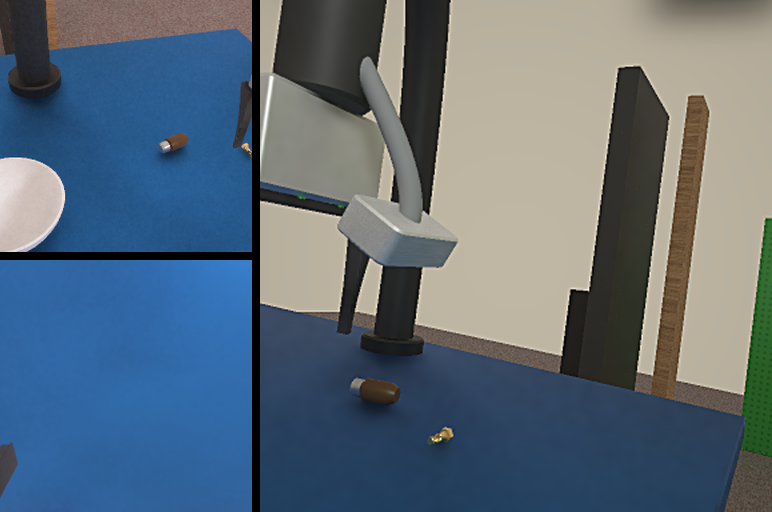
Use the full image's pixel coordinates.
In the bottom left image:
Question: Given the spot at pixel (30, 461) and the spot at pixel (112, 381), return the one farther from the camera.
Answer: the spot at pixel (30, 461)

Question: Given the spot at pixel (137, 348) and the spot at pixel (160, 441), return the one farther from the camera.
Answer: the spot at pixel (160, 441)

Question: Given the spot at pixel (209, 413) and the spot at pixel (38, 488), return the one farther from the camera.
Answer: the spot at pixel (38, 488)

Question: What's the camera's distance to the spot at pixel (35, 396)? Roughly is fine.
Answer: around 160mm

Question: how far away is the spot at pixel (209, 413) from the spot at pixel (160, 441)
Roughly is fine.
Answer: around 40mm

